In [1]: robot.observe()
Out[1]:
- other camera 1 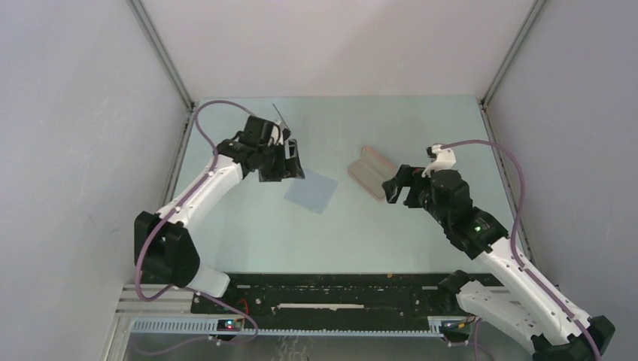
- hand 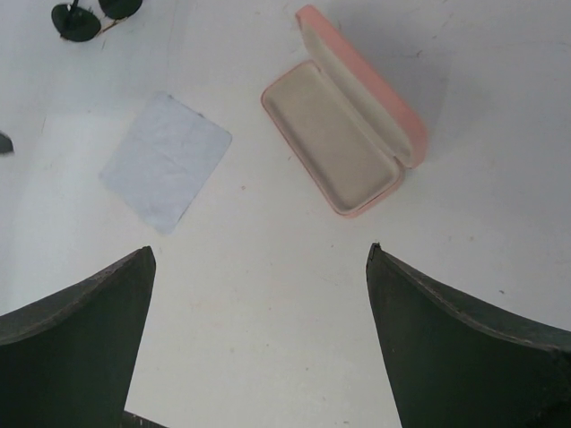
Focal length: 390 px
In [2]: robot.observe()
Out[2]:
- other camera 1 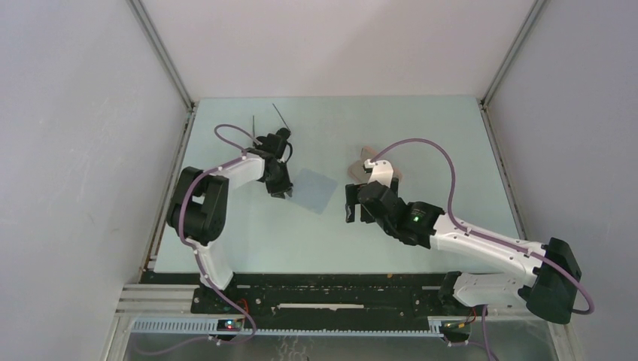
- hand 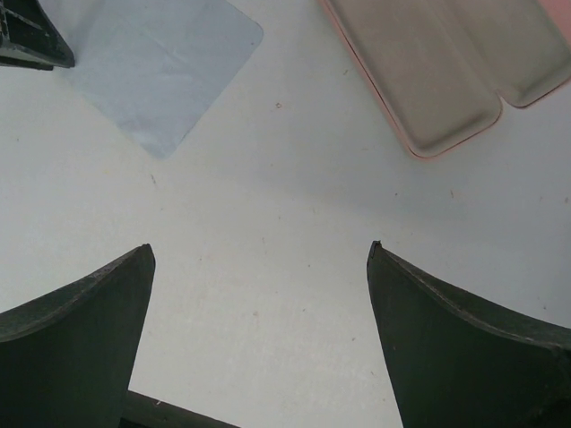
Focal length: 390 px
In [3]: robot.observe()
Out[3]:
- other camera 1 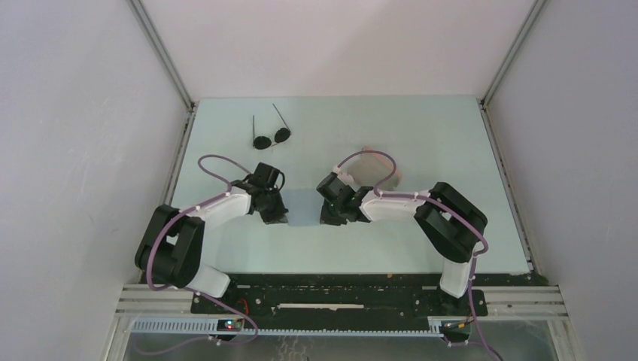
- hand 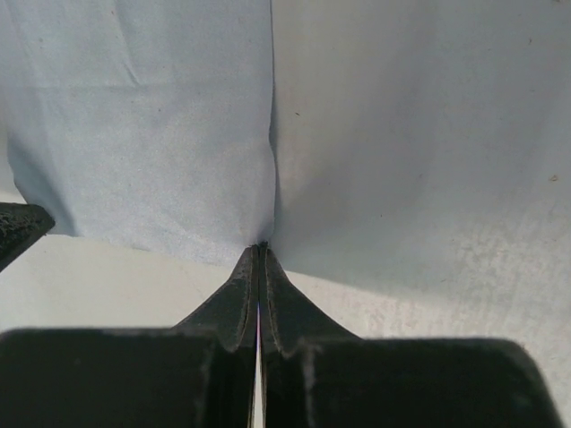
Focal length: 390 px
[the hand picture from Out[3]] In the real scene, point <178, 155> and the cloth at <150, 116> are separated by 2 centimetres, point to point.
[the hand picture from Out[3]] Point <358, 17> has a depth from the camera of 10 centimetres.
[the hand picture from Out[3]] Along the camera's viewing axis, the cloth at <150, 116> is 14 centimetres out.
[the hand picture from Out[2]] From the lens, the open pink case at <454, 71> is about 29 centimetres away.
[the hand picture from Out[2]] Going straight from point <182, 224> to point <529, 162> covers 26 centimetres.
